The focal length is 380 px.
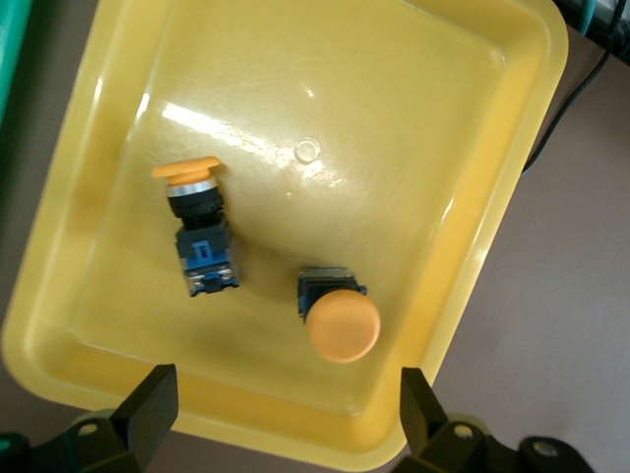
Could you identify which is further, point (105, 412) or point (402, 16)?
point (402, 16)

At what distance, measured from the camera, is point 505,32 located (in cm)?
24.4

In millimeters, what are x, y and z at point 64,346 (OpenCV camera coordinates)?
(-162, 69, 241)

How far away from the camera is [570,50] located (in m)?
0.263

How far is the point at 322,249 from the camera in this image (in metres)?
0.261

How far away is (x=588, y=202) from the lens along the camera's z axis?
283 mm

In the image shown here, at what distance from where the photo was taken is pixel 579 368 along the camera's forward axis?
30.4 cm

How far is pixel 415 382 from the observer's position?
13.2cm

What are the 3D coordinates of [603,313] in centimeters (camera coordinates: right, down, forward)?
(22.7, 6.0, 29.9)

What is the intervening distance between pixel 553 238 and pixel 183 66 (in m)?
0.285

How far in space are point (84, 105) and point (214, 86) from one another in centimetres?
7.4

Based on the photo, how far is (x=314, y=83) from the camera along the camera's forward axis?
0.244m

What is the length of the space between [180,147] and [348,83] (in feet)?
0.379

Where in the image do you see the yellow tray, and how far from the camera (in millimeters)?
(472, 187), 256 millimeters

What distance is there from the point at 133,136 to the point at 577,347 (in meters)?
0.360

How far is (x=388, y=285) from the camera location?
271mm

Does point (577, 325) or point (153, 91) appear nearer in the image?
point (153, 91)

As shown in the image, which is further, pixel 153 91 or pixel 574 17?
pixel 574 17
